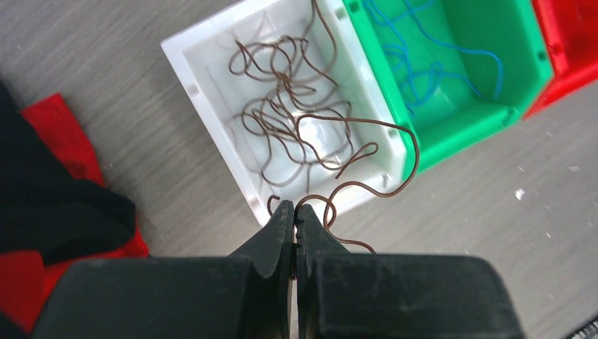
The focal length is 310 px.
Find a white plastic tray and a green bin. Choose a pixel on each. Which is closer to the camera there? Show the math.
White plastic tray: at (256, 20), depth ≈ 20.9 cm
Green bin: at (493, 26), depth ≈ 23.7 cm
Compare the depths: 20.9 < 23.7
Answer: white plastic tray
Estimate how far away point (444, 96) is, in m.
0.294
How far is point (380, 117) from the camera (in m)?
0.217
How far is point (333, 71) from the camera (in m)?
0.253
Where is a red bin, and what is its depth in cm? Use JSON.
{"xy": [568, 17], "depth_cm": 29.1}
